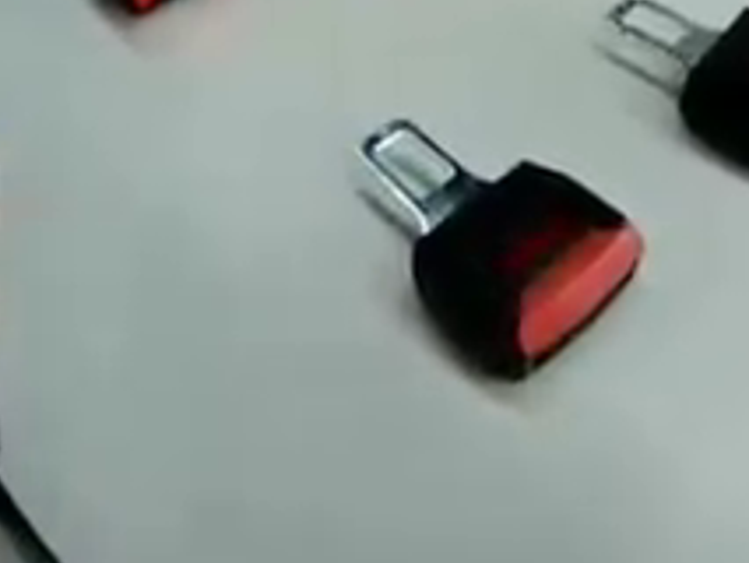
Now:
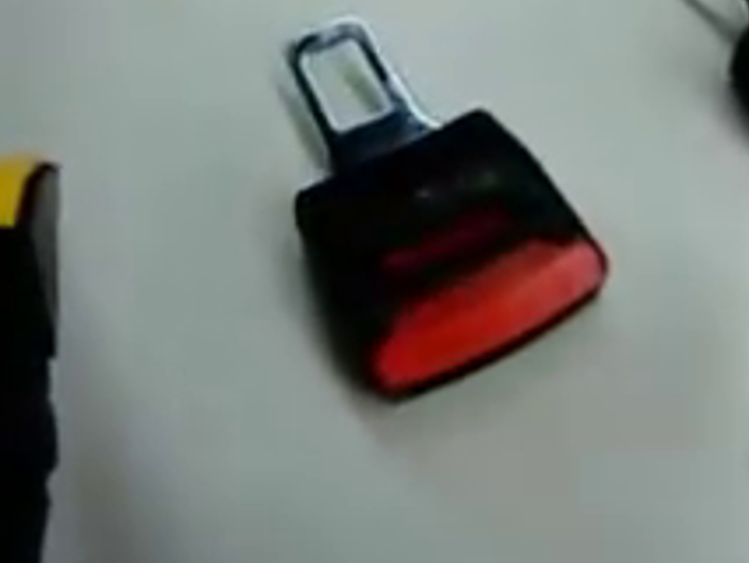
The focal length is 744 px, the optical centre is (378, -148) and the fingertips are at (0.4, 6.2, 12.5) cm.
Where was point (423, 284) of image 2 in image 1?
[528, 279]
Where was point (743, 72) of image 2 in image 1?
[689, 112]
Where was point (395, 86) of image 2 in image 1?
[452, 156]
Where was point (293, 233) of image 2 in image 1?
[406, 277]
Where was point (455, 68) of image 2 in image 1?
[481, 142]
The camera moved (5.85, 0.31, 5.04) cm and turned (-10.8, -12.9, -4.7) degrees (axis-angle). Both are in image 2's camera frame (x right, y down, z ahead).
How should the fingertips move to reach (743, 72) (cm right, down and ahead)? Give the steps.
Same point in image 1: (689, 112)
Lens distortion: large, but it has little effect on this depth
Corrected for the turn = (689, 112) rotated by (10.8, 12.9, 4.7) degrees = (867, 18)
Shift in x = 867 - 743 = 124 px
Pixels from centre = 867 - 378 = 489 px
Depth = (focal length · move right - pixels from centre · move ahead) / shift = (744 · 5.85 - 489 · 5.04) / 124 = (4352.4 - 2464.56) / 124 = 1887.84 / 124 = 15.2 cm
Right of the camera ≈ 8.5 cm
Down from the camera ≈ 5.1 cm
Offset = (right, down, depth) - fingertips = (8.5, 5.1, 15.2) - (0.4, 6.2, 12.5) = (8.1, -1.1, 2.7) cm
Is that point where the fingertips would close? no
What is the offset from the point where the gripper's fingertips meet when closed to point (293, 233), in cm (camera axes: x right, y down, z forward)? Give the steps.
Same point in image 1: (406, 277)
Lens distortion: large, but it has little effect on this depth
Corrected for the turn = (406, 277) rotated by (10.8, 12.9, 4.7) degrees = (541, 123)
Shift in x = 541 - 293 = 248 px
Pixels from centre = 541 - 378 = 163 px
Depth = (focal length · move right - pixels from centre · move ahead) / shift = (744 · 5.85 - 163 · 5.04) / 248 = (4352.4 - 821.52) / 248 = 3530.88 / 248 = 14.2 cm
Right of the camera ≈ -1.8 cm
Down from the camera ≈ 8.1 cm
Offset = (right, down, depth) - fingertips = (-1.8, 8.1, 14.2) - (0.4, 6.2, 12.5) = (-2.2, 1.9, 1.7) cm
Is that point where the fingertips would close? no
